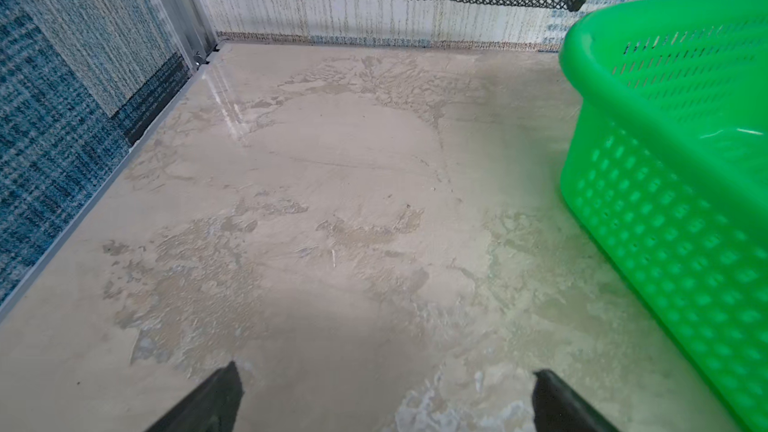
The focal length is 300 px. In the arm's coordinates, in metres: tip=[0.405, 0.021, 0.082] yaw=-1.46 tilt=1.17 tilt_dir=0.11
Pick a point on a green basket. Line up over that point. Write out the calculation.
Green basket: at (698, 174)
Spot straight below the gripper: (386, 425)
Error right in the image ≈ 0.122 m
Error up in the image ≈ 0.062 m
Image right, in the arm's axes = (cos(yaw), sin(yaw)) = (cos(-1.46), sin(-1.46)) = (0.111, -0.994)
Image up, in the arm's axes = (-sin(yaw), cos(yaw)) = (0.994, 0.111)
Move = error right * image right + error up * image up = 0.122 * (0.111, -0.994) + 0.062 * (0.994, 0.111) = (0.075, -0.114) m
Target = tip + move = (0.405, 0.021) + (0.075, -0.114) = (0.480, -0.093) m
Distance to move = sqrt(0.075^2 + (-0.114)^2) = 0.136 m
Lined up already (within 0.02 m)? 0.136 >= 0.02, so no
